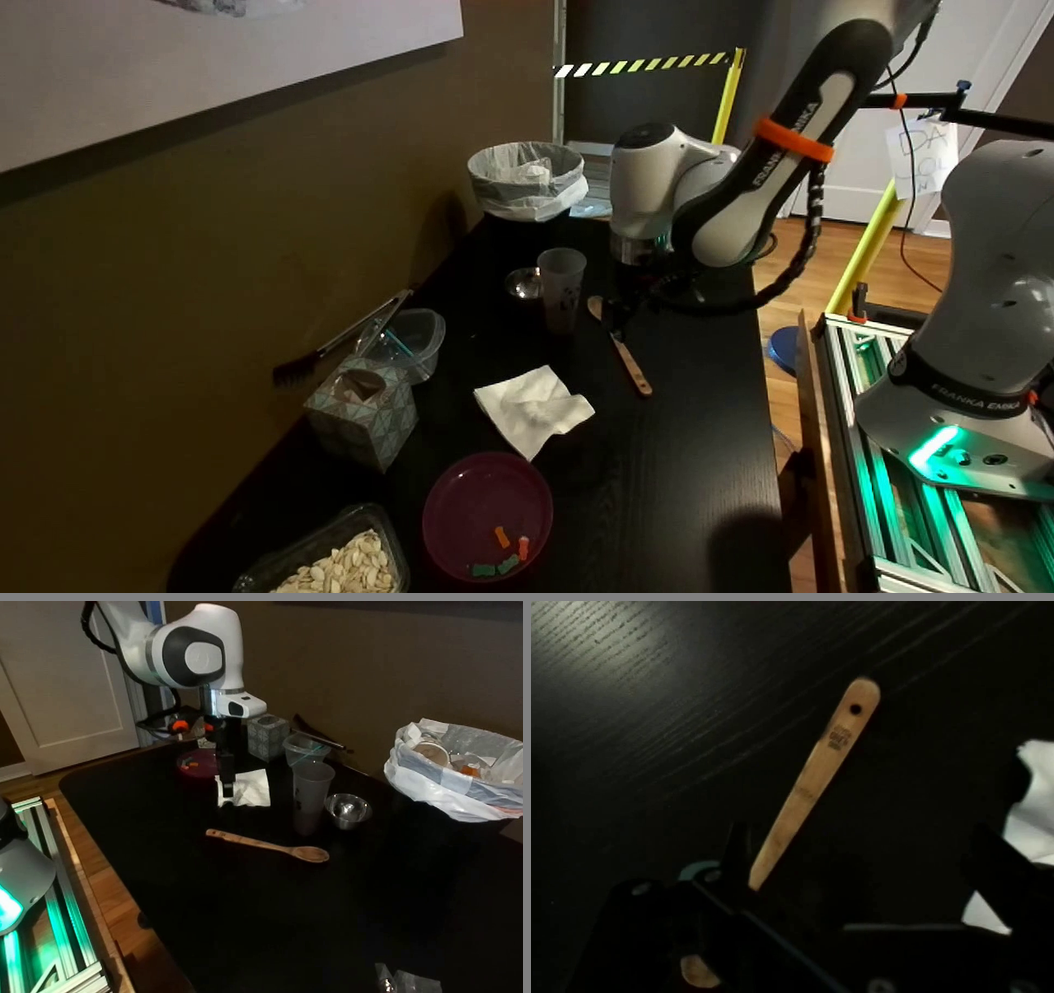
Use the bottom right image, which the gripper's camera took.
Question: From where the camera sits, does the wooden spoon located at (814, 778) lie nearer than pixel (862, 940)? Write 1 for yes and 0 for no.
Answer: 0

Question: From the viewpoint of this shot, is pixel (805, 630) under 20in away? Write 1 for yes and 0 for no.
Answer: 1

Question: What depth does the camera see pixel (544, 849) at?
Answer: Roughly 34.0cm from the viewpoint.

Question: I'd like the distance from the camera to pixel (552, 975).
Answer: About 39.5cm from the camera.

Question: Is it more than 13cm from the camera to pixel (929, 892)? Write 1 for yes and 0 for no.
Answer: 1

